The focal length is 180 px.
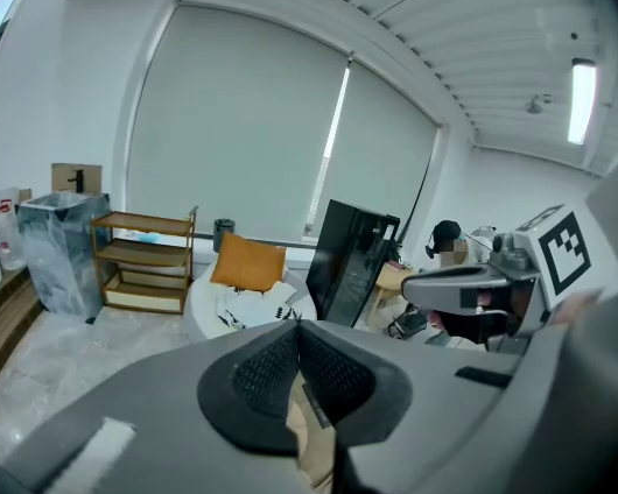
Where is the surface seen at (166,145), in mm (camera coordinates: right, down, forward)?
(-1121, -800, 1002)

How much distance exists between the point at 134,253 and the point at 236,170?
3.326 feet

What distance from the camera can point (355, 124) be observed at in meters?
1.534

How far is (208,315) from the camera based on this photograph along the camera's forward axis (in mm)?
933

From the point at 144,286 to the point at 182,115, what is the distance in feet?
4.710

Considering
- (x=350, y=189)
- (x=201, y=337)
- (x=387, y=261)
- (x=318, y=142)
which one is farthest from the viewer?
(x=387, y=261)

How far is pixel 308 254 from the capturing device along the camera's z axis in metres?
1.892

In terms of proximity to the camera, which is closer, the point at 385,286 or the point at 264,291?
the point at 264,291

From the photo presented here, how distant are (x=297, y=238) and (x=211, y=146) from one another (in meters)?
1.200

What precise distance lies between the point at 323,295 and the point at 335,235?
444 mm

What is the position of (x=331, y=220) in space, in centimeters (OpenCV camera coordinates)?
(16.8, -19.2, 127.7)

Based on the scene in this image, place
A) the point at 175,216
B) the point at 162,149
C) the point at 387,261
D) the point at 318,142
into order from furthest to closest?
the point at 387,261 → the point at 318,142 → the point at 175,216 → the point at 162,149

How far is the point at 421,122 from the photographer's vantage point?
6.020 feet

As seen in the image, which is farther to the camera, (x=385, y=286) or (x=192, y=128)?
(x=385, y=286)

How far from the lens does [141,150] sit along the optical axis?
927 mm

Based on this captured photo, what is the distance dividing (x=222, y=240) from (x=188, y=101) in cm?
117.3

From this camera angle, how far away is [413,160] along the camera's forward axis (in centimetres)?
203.5

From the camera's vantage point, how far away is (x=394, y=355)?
68mm

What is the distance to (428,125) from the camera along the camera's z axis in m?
1.894

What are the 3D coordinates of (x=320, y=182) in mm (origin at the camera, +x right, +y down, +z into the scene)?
(115, -639, 1671)

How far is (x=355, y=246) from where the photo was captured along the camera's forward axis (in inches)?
43.33

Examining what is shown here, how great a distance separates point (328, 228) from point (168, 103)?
64.04 inches
